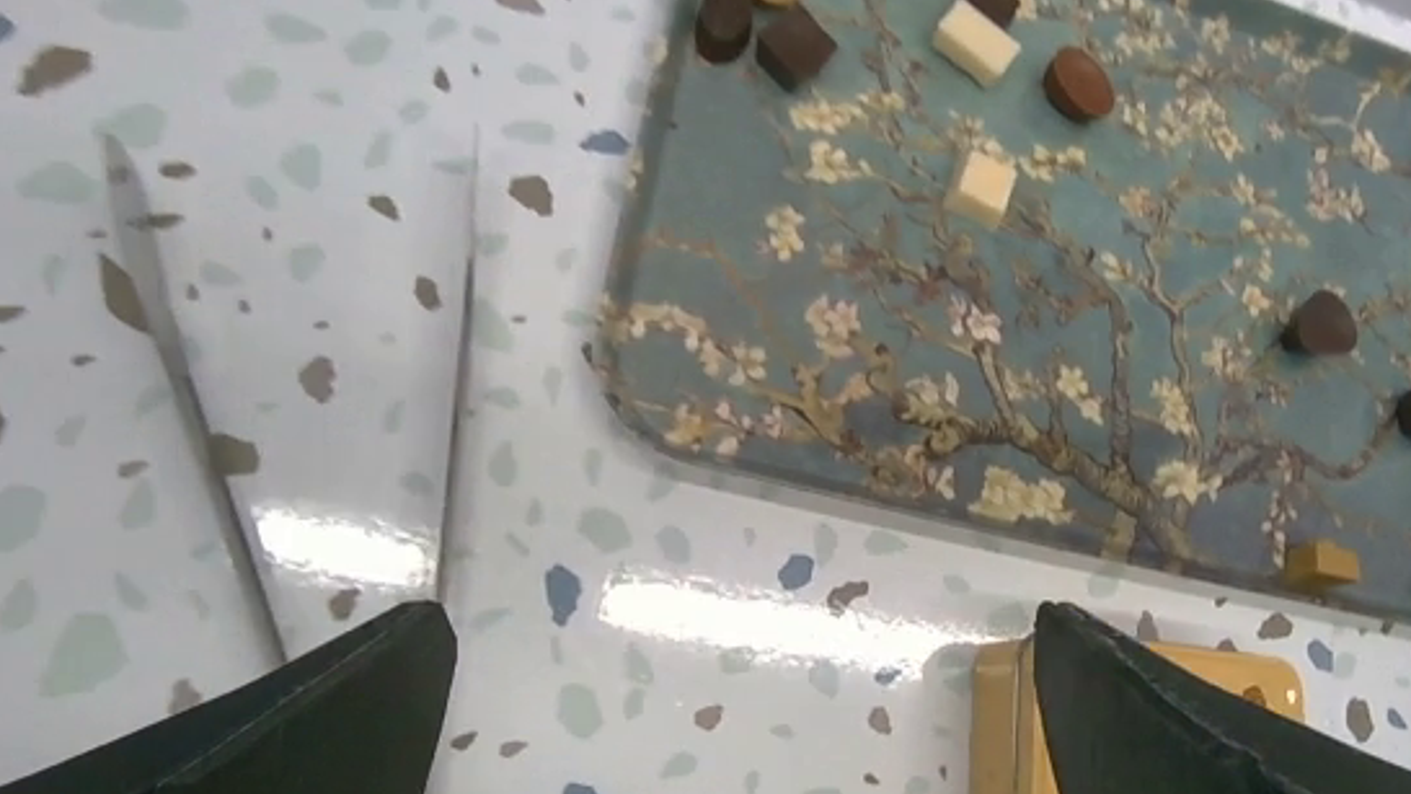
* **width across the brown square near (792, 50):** 2.9 cm
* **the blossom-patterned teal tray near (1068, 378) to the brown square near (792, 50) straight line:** 18.3 cm
